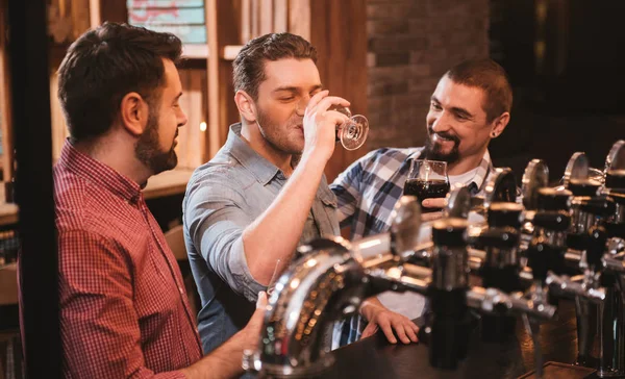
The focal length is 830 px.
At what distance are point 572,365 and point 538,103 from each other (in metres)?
8.17

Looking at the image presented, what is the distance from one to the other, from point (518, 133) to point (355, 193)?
2.57m

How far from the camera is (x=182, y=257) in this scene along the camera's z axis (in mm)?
3271

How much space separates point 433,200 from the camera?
6.93ft

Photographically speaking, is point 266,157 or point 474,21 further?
point 474,21

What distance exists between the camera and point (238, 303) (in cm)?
202

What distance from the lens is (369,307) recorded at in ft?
7.08

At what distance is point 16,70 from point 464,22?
377 cm

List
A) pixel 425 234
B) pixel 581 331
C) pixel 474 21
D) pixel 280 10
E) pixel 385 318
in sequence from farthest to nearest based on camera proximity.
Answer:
pixel 474 21 > pixel 280 10 > pixel 385 318 > pixel 581 331 > pixel 425 234

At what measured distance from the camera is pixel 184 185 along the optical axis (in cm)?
381

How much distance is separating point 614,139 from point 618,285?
16.1ft

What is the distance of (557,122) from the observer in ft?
22.6

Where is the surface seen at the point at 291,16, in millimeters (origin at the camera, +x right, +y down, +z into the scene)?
(-94, -763, 3668)

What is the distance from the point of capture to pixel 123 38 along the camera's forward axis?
1571 millimetres

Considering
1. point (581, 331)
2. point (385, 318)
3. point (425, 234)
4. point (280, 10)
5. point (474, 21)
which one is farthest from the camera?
point (474, 21)

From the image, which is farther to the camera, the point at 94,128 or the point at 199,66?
the point at 199,66

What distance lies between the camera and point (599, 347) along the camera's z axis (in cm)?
175

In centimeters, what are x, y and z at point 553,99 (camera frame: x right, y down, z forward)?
(279, -104, 964)

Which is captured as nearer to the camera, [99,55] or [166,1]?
[99,55]

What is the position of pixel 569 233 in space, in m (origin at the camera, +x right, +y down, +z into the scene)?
(0.36, 0.06, 1.18)

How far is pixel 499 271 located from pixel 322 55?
2762 millimetres

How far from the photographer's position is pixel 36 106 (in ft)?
3.62

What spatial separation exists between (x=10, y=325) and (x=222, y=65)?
5.89ft
